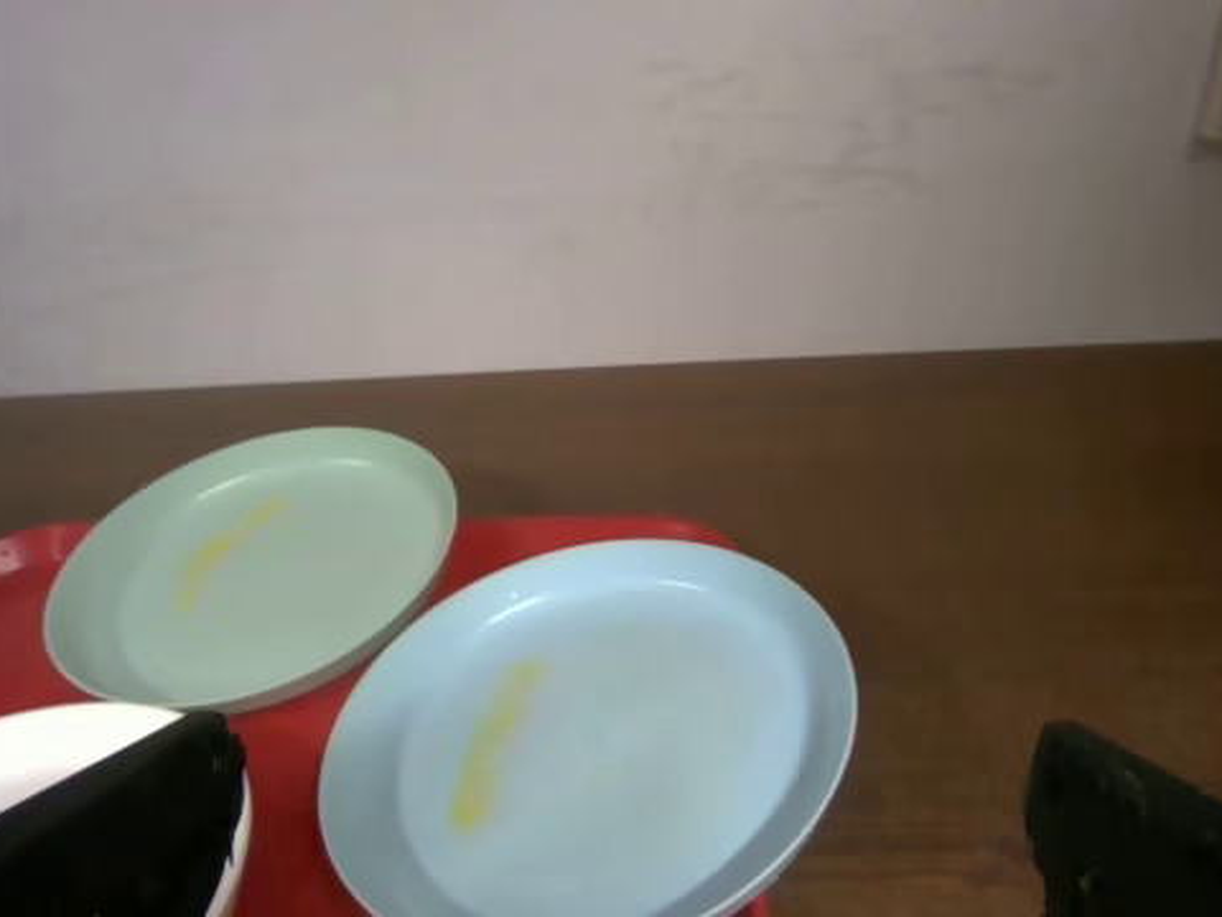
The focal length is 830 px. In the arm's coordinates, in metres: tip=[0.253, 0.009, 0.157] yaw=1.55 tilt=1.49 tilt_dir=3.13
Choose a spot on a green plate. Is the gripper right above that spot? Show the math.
Green plate: at (250, 566)
Where the gripper would land: below the image
Gap right in the image ≈ -0.206 m
Gap up in the image ≈ 0.266 m
Image right, in the arm's axes = (cos(yaw), sin(yaw)) = (cos(1.55), sin(1.55)) = (0.021, 1.000)
Image up, in the arm's axes = (-sin(yaw), cos(yaw)) = (-1.000, 0.021)
Move = gap right × image right + gap up × image up = -0.206 × (0.021, 1.000) + 0.266 × (-1.000, 0.021) = (-0.270, -0.200) m
New position = tip + move = (0.253, 0.009) + (-0.270, -0.200) = (-0.017, -0.191) m
Length of the move = √((-0.270)² + (-0.200)²) = 0.336 m
Lined up (within 0.02 m)? 0.336 ≥ 0.02, so no
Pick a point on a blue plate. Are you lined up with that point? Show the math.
Blue plate: at (589, 729)
Where the gripper would land: below the image
Gap right in the image ≈ -0.029 m
Gap up in the image ≈ 0.154 m
Image right, in the arm's axes = (cos(yaw), sin(yaw)) = (cos(1.55), sin(1.55)) = (0.021, 1.000)
Image up, in the arm's axes = (-sin(yaw), cos(yaw)) = (-1.000, 0.021)
Move = gap right × image right + gap up × image up = -0.029 × (0.021, 1.000) + 0.154 × (-1.000, 0.021) = (-0.155, -0.026) m
New position = tip + move = (0.253, 0.009) + (-0.155, -0.026) = (0.098, -0.017) m
Length of the move = √((-0.155)² + (-0.026)²) = 0.157 m
Lined up (within 0.02 m)? 0.157 ≥ 0.02, so no
